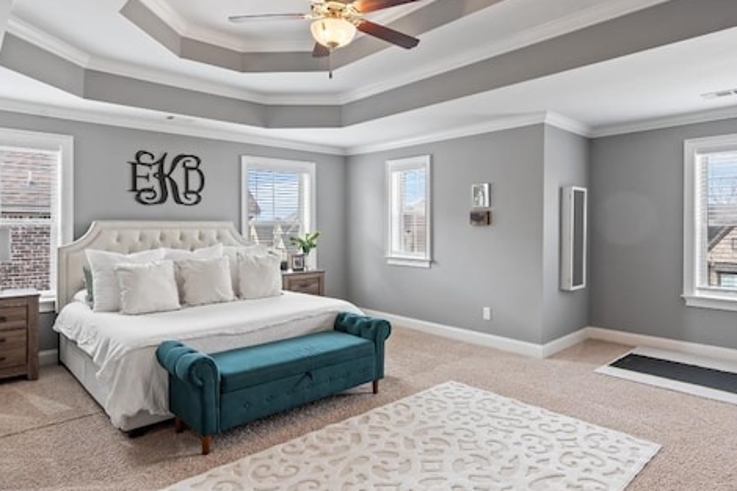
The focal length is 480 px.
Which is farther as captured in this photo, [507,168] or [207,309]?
[507,168]

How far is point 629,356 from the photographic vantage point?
4.76 meters

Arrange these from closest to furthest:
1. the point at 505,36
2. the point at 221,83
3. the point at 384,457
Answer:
1. the point at 384,457
2. the point at 505,36
3. the point at 221,83

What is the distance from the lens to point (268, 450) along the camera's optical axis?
290 centimetres

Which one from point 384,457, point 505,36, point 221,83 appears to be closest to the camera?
point 384,457

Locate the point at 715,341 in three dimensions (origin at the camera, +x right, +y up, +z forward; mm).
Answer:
(3419, -938, 4693)

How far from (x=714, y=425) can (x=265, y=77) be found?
453 cm

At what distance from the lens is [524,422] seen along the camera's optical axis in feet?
10.6

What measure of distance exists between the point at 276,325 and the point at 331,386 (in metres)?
0.61

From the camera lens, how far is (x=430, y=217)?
5.86 m

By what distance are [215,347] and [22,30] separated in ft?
8.78

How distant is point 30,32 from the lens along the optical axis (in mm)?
3556

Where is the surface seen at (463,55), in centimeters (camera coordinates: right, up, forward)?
(80, 160, 401)

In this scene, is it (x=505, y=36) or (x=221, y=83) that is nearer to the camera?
(x=505, y=36)

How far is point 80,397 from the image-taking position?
3.79m

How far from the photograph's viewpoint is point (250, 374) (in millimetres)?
3047

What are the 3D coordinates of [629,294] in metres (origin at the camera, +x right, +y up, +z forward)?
(2.88, -0.53, 5.27)

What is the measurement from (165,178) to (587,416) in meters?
4.59

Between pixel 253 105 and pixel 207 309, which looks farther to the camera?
pixel 253 105

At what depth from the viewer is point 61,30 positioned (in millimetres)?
3557

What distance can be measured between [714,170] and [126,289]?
5493mm

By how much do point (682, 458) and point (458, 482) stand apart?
135 centimetres

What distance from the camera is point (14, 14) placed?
332 centimetres
